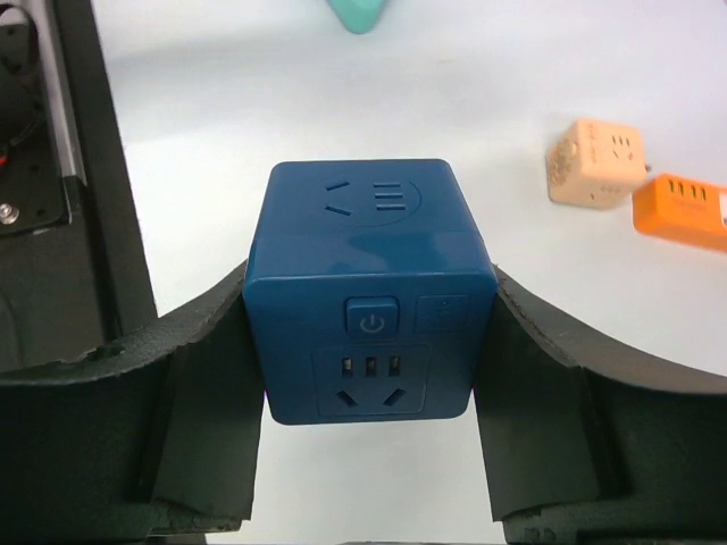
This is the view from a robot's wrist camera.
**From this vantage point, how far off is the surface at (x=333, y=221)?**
122 mm.

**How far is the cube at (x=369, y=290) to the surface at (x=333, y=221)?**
25 mm.

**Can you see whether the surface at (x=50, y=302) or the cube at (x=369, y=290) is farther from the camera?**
The surface at (x=50, y=302).

